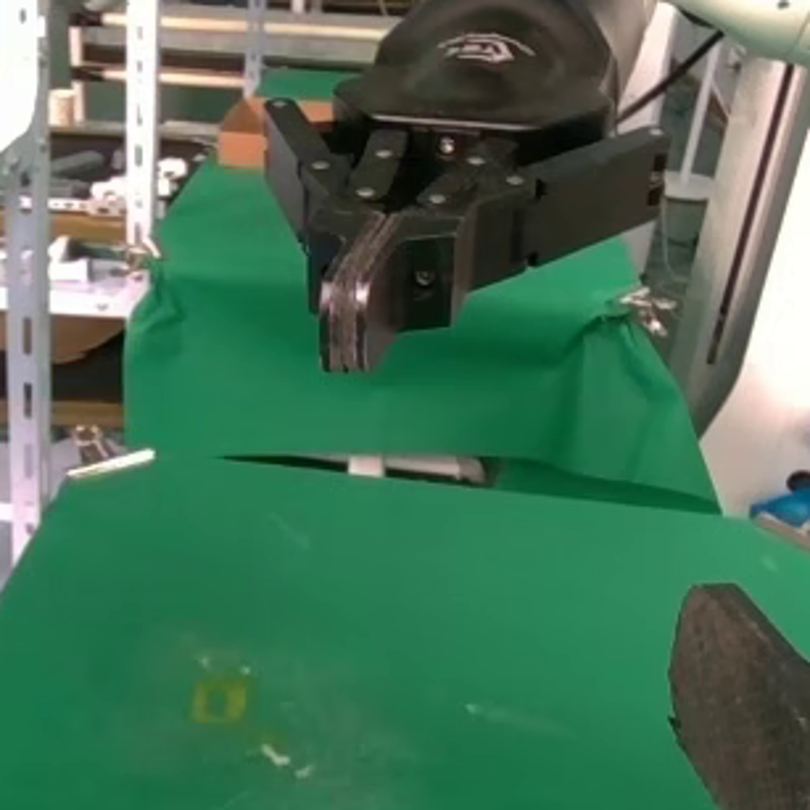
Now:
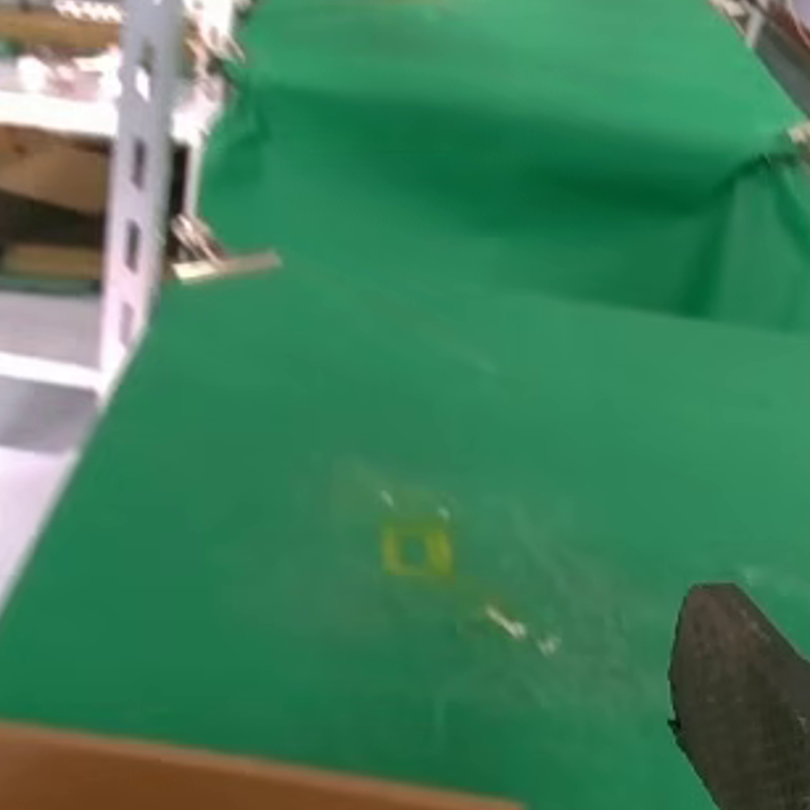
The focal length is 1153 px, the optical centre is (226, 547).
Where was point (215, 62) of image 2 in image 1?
[138, 255]
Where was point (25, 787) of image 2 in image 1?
out of view
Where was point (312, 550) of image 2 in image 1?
[141, 704]
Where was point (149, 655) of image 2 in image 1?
[10, 791]
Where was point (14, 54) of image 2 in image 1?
out of view
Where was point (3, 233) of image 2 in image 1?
out of view
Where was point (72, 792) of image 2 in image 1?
out of view
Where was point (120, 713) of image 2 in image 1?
out of view
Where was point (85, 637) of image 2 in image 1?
out of view
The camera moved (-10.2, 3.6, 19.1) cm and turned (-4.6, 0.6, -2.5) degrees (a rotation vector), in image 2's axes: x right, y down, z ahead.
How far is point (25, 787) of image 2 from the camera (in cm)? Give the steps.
In image 1: out of view, so can't triangulate
Depth by eye: about 34.3 cm
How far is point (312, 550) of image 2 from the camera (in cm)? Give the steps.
In image 1: (141, 704)
Lens distortion: small
Corrected for the turn = (141, 704) rotated by (4.6, -0.6, 2.5) degrees = (125, 607)
Parallax in x = 125 - 312 = -187 px
Pixels from centre = 125 - 226 = -101 px
Depth = (focal length * move right - pixels from centre * move ahead) / parallax = (1153 * (-10.2) - (-101) * 19.1) / (-187) = (-11760.6 - (-1929.1)) / (-187) = -9831.5 / (-187) = 52.6 cm
